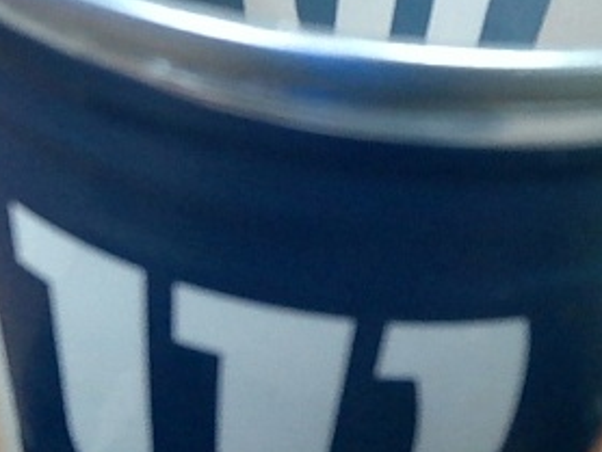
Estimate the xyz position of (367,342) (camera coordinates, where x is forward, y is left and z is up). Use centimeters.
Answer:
(7.8, -0.6, -1.1)

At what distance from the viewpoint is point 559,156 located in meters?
0.071

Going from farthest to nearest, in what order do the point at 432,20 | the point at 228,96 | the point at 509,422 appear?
the point at 432,20, the point at 509,422, the point at 228,96

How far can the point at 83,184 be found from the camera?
0.246 ft

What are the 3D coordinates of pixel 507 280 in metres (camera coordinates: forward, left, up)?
(0.077, -0.019, -0.005)

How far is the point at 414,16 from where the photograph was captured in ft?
0.460

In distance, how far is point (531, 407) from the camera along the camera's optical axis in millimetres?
88

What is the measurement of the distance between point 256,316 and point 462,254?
0.019m

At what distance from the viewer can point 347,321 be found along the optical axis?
77 millimetres

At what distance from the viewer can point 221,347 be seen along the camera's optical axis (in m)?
0.080

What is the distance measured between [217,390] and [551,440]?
0.038m

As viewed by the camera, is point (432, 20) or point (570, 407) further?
point (432, 20)

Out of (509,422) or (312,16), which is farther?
(312,16)

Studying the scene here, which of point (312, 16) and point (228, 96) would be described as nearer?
point (228, 96)

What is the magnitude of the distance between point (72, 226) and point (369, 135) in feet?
0.096

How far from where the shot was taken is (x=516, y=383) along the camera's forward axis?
0.278 feet

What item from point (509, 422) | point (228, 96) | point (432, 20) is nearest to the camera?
point (228, 96)

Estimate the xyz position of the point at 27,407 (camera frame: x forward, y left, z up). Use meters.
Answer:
(0.094, 0.030, -0.020)

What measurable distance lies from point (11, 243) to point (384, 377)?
0.038m

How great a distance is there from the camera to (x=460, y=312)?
0.078 metres

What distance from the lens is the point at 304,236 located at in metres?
0.073

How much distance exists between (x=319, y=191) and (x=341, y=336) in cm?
1.5
